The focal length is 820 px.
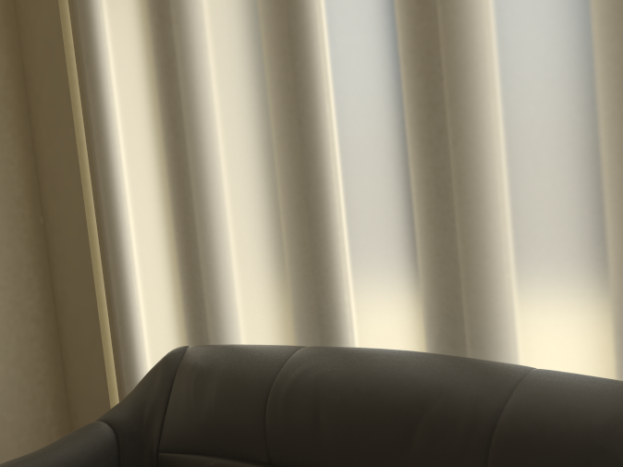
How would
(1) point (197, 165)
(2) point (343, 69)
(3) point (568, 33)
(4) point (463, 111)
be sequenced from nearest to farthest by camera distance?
1. (3) point (568, 33)
2. (4) point (463, 111)
3. (2) point (343, 69)
4. (1) point (197, 165)

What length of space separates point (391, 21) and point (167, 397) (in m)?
1.40

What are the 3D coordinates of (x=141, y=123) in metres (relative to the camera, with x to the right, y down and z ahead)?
(-0.66, -0.43, 3.15)

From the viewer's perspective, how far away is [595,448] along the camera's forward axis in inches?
68.6

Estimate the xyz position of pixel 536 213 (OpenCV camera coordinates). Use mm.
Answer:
(585, -53, 2164)

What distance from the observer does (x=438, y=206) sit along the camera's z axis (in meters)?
2.35

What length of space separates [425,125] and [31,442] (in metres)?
2.42

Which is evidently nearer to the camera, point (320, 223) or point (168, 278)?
point (320, 223)

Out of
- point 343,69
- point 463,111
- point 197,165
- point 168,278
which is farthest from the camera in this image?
point 168,278

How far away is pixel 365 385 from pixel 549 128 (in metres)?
0.81

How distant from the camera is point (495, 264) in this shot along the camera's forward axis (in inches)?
88.9

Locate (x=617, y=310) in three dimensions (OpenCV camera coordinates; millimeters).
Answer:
(756, 190, 2061)

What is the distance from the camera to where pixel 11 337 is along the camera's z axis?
3.60 m

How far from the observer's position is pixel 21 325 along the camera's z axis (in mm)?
3641

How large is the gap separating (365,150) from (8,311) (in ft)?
6.45

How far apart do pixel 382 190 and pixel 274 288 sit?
1.89 feet

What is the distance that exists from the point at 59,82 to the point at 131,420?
1.57 m

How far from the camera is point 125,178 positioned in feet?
10.7

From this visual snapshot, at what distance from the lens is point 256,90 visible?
274 centimetres

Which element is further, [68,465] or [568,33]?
[68,465]

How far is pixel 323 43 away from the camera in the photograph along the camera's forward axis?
253cm

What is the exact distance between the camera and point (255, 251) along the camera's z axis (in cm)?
284
